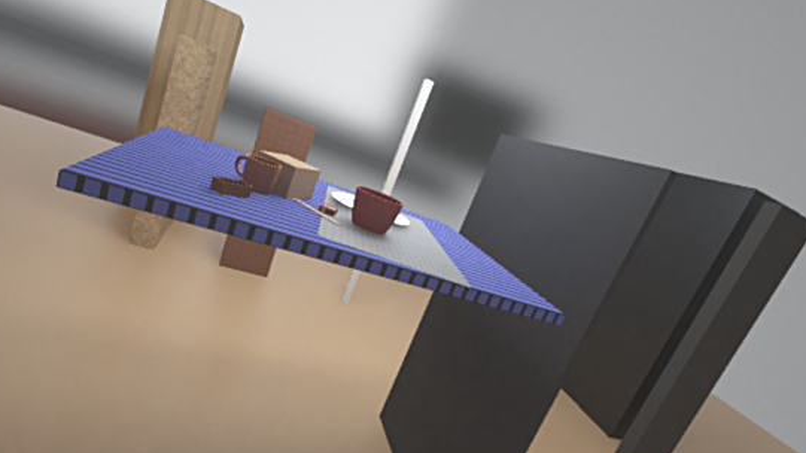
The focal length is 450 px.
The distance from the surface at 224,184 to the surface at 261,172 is 0.129 m.
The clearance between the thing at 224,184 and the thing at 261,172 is 0.049 m.
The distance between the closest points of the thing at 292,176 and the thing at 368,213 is 0.120 m.
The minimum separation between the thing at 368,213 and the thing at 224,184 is 0.241 m.
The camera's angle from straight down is 80 degrees.
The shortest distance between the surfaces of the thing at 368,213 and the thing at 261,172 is 0.177 m.
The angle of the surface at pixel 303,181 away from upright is 0 degrees.
